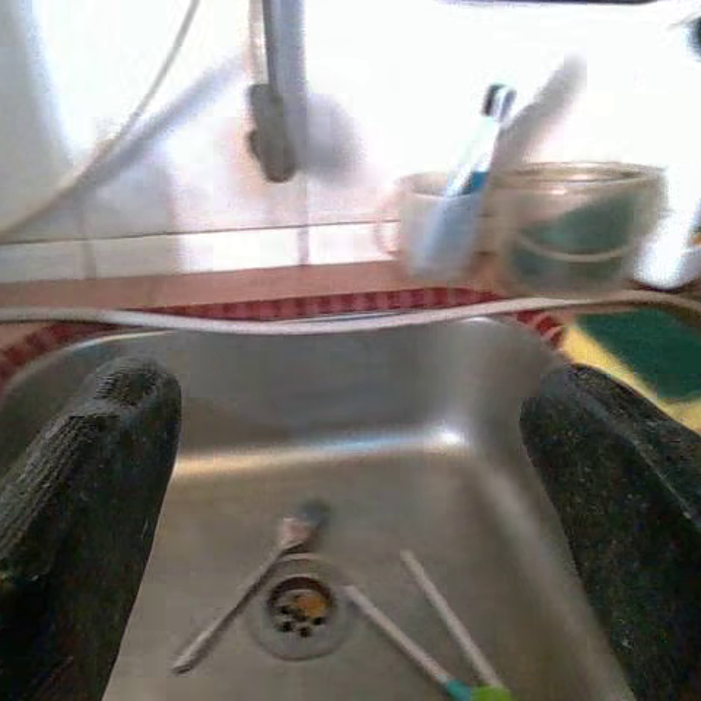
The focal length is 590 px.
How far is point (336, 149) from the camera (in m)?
0.499
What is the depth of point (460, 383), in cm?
50.6
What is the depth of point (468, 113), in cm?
49.7
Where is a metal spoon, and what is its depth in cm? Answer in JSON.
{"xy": [298, 526], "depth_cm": 48.9}
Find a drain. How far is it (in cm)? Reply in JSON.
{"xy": [298, 614], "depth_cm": 42.7}
